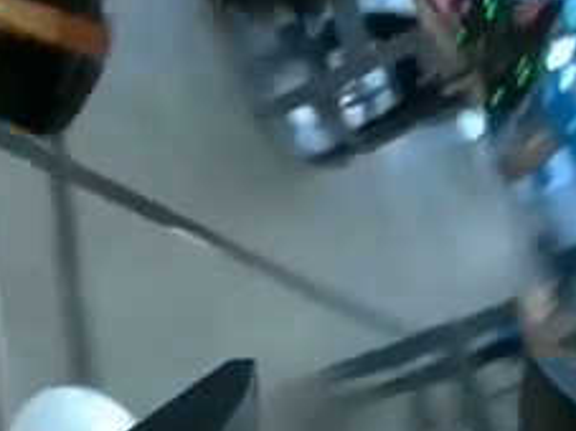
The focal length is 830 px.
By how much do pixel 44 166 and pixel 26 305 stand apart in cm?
42.7

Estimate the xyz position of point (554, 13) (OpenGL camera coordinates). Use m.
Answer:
(1.260, 0.950, -3.884)

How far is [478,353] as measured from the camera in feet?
10.723

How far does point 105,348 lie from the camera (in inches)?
81.16

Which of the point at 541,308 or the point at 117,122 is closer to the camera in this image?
the point at 117,122

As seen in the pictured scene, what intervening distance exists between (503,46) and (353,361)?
65.98 inches

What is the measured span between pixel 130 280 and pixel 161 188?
43.1 centimetres

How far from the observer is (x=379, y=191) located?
4.643 metres

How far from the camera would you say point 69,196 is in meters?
2.200

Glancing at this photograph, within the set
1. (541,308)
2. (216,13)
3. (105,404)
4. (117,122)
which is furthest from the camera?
(216,13)

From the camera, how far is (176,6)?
10.827 feet

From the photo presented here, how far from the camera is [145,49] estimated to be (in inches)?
115.51

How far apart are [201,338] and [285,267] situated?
2.569 feet

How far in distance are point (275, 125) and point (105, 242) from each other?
159.9cm

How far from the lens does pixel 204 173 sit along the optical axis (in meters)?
2.937

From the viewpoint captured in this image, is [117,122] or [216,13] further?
[216,13]

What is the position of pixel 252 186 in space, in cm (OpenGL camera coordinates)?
(-13.3, 11.0, -323.2)

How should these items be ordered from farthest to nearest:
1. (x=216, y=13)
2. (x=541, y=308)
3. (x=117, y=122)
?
(x=216, y=13) → (x=541, y=308) → (x=117, y=122)

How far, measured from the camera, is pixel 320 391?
3.020 metres

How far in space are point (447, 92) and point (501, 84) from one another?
0.274 metres

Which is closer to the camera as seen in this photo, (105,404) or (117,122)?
(105,404)

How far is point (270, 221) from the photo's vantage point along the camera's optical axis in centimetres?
324.1

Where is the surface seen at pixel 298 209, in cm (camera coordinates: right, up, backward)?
(4.8, 2.5, -356.4)
